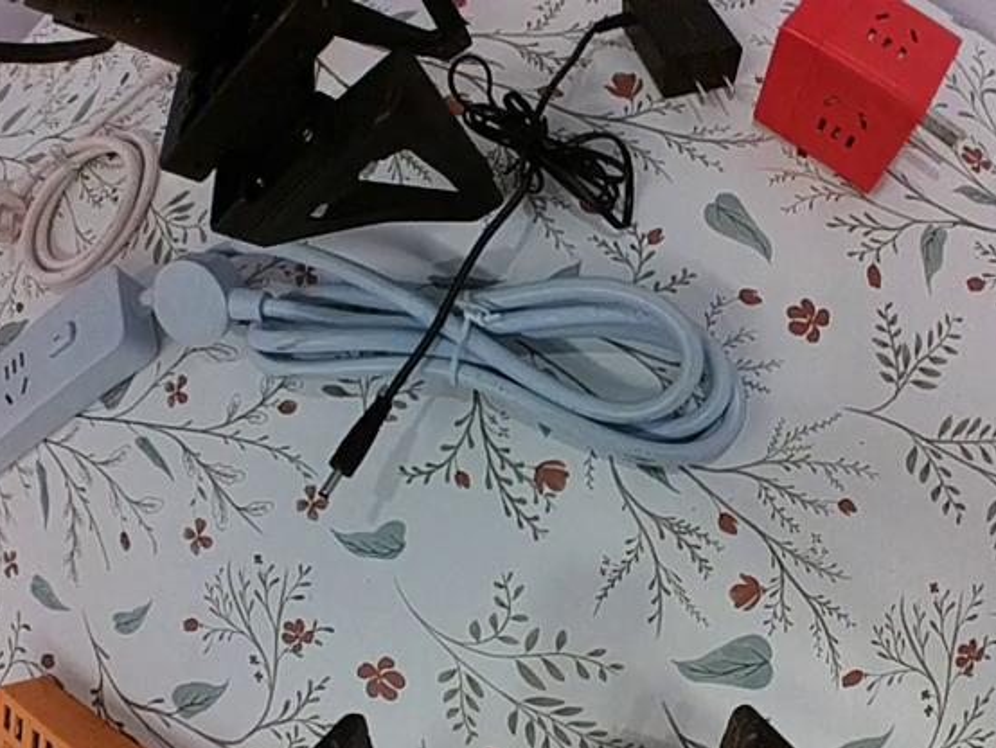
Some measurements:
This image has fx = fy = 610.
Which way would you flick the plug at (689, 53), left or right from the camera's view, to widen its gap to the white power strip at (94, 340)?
right
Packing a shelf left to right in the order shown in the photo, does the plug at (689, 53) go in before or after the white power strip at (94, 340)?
after
